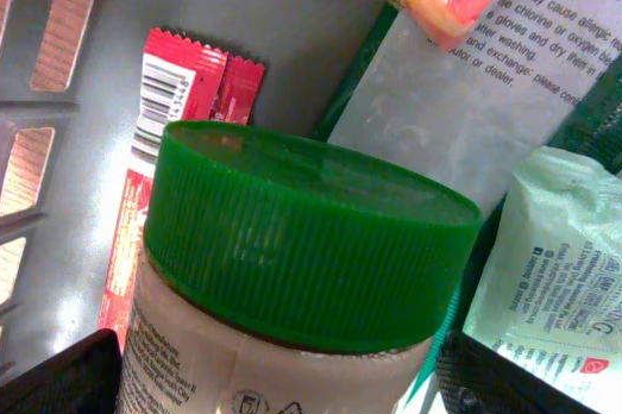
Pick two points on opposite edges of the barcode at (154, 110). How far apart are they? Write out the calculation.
Actual size ≈ 2.2 cm
Endpoints: (146, 138), (170, 63)
Apparent size = sqrt((170 - 146)^2 + (138 - 63)^2) = 79 px
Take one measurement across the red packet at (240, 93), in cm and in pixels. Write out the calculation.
Actual size ≈ 1.0 cm
Endpoints: (220, 86), (255, 98)
Apparent size = sqrt((255 - 220)^2 + (98 - 86)^2) = 37 px
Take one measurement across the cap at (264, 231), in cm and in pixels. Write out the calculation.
Actual size ≈ 5.5 cm
Endpoints: (150, 202), (456, 282)
Apparent size = sqrt((456 - 150)^2 + (282 - 202)^2) = 316 px
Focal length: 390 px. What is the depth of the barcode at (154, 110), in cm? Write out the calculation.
Distance = focal length * actual size / apparent size = 390 * 2.2 / 79 = 10.9 cm
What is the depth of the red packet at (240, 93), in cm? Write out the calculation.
Distance = focal length * actual size / apparent size = 390 * 1.0 / 37 = 10.5 cm
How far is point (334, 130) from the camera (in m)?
0.11
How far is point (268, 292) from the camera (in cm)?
5.6
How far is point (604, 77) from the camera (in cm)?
9.3
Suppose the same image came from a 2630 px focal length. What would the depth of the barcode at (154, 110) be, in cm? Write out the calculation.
Distance = focal length * actual size / apparent size = 2630 * 2.2 / 79 = 73.2 cm
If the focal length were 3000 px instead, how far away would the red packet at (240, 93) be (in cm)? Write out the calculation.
Distance = focal length * actual size / apparent size = 3000 * 1.0 / 37 = 81.1 cm
